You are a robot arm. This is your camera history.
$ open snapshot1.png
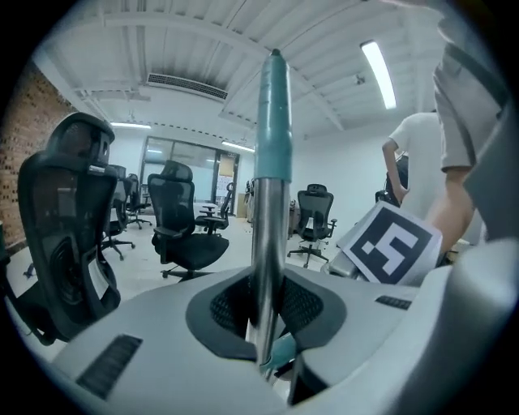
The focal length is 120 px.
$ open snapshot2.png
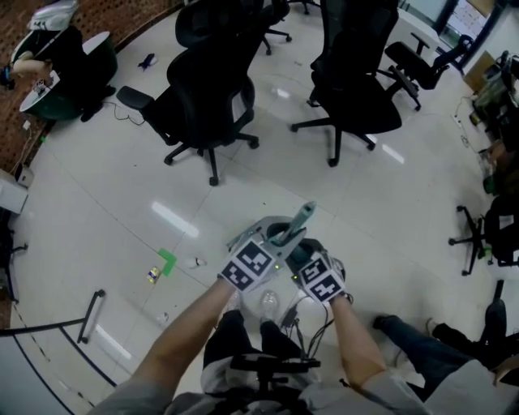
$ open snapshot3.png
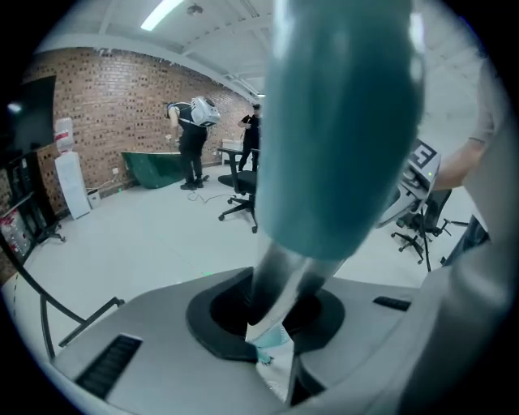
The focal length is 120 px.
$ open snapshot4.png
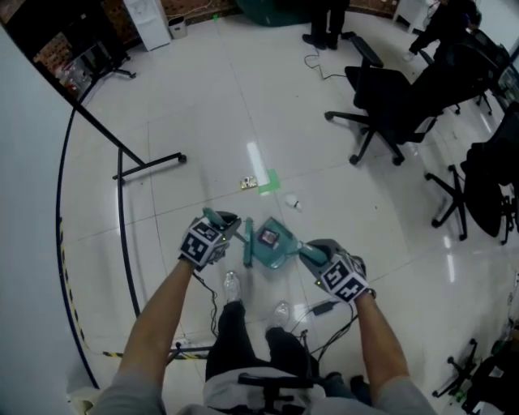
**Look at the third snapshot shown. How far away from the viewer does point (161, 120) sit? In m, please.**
1.69 meters.

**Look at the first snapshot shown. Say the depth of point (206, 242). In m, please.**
1.02 meters.

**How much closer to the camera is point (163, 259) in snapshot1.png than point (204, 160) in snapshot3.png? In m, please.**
2.41 meters.

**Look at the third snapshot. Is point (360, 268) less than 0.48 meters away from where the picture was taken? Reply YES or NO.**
NO.

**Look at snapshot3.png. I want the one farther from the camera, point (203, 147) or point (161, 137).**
Point (203, 147).

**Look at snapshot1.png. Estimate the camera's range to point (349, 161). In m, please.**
2.39 meters.

